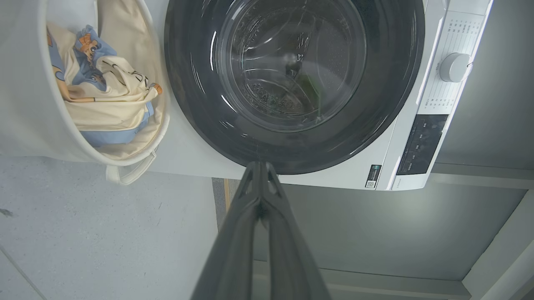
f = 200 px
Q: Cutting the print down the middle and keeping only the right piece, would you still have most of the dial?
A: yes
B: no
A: A
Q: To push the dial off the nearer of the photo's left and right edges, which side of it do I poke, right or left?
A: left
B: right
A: A
